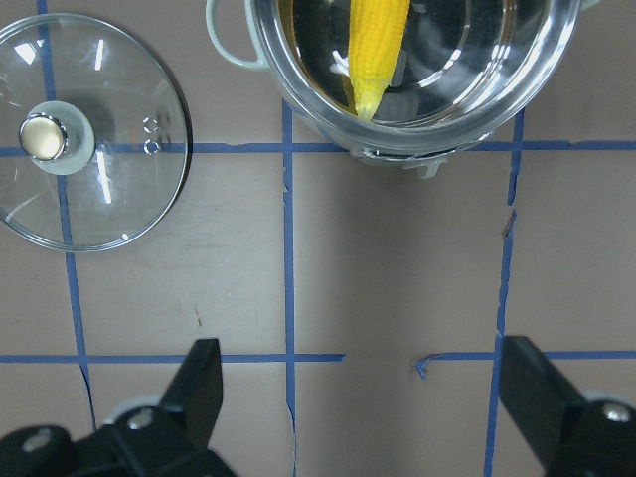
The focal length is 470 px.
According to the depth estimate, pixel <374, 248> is 50 centimeters from the camera.
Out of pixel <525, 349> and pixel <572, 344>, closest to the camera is pixel <525, 349>.
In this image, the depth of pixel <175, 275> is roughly 50 centimeters.
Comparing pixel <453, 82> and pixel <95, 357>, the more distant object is pixel <95, 357>.
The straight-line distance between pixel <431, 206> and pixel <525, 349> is 37 centimeters.
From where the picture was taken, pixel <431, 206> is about 49 centimeters away.
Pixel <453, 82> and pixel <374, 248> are 18 centimeters apart.
